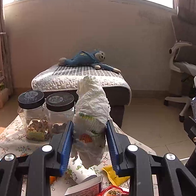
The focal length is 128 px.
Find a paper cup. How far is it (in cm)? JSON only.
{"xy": [81, 173], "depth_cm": 26.2}
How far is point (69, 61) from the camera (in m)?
0.917
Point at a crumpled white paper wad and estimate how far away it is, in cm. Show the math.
Location: (92, 113)
Opposite edges: (72, 120), (105, 124)
Apparent span = √((105 − 72)² + (124 − 120)²) = 33 px
Physical span ≈ 2.9 cm
Distance from the camera = focal length × physical span ÷ apparent span = 128 × 2.9 ÷ 33 = 11.2 cm
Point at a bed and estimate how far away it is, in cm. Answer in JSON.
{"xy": [64, 82], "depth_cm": 67.2}
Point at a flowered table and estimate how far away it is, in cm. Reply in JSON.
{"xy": [9, 142], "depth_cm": 37.2}
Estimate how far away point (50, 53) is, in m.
1.185
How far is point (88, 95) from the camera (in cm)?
11.4
